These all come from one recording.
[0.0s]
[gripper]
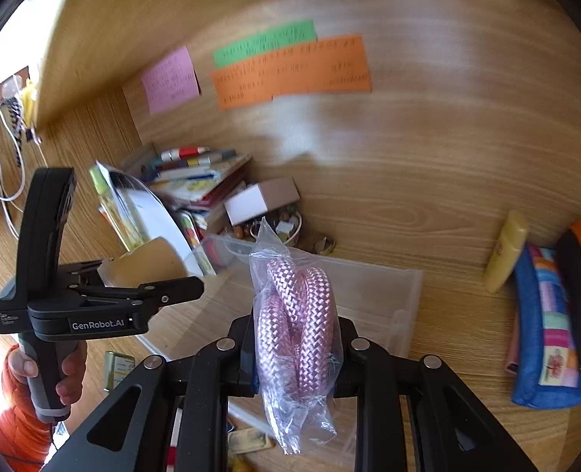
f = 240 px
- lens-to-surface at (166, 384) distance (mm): 59
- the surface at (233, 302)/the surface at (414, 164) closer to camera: surface at (414, 164)
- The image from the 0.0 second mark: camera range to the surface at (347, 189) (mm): 292
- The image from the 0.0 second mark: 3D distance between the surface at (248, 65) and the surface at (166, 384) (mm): 313
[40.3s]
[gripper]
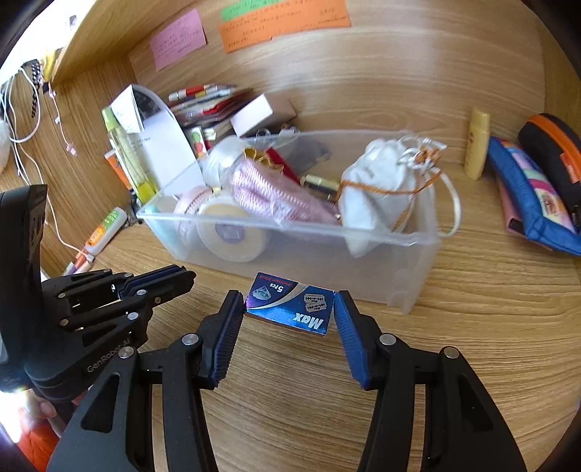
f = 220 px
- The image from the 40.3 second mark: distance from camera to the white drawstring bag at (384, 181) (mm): 128
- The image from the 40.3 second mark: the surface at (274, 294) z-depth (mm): 119
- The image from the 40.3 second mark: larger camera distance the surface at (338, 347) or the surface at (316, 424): surface at (338, 347)
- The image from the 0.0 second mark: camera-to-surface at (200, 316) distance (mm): 289
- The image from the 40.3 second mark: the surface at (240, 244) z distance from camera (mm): 157
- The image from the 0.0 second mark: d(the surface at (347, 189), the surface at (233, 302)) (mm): 208
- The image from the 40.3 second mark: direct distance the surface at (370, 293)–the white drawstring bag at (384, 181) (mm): 76
